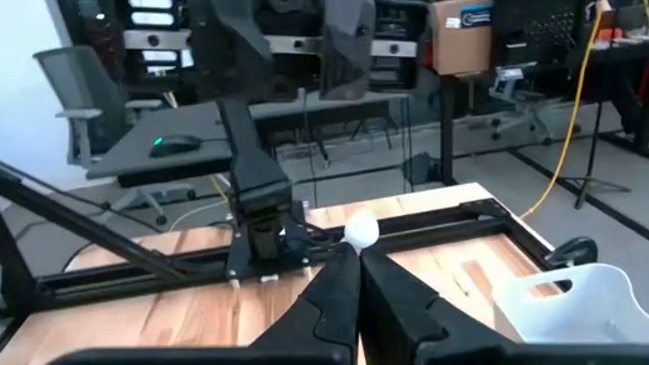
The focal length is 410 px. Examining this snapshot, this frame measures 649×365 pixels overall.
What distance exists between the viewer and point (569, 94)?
260.0 cm

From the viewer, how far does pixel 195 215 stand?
2739 millimetres

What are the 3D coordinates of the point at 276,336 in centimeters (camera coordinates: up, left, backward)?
(-2.3, 0.7, -5.9)

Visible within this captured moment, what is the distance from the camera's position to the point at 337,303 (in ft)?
0.230

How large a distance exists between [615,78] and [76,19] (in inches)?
158.06

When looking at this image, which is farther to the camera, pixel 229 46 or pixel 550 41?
pixel 550 41

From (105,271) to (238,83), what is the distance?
1.815 feet

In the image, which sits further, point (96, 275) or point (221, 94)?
point (96, 275)

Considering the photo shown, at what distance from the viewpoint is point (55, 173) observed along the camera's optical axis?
307.0 centimetres

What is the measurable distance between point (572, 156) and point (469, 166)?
27.42 inches

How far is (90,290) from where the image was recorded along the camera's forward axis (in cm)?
60.7

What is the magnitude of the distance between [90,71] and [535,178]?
3.035 m

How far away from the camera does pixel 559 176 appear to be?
2608 millimetres

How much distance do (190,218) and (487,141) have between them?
2.415 m

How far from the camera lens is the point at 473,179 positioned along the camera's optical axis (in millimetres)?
2779

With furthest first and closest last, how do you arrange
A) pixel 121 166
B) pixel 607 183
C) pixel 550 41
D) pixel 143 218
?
pixel 143 218
pixel 607 183
pixel 550 41
pixel 121 166

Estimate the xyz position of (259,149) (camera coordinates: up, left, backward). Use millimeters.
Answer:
(47, 92, -577)

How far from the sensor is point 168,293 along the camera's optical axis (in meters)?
0.603

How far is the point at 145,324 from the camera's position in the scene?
54.4 centimetres

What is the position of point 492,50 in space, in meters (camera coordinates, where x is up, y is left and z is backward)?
(0.695, -0.884, -2.144)

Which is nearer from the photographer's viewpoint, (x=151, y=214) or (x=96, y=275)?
(x=96, y=275)

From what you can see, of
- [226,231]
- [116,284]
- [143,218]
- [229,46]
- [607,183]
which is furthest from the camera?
[143,218]

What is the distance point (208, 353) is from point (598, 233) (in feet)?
8.049
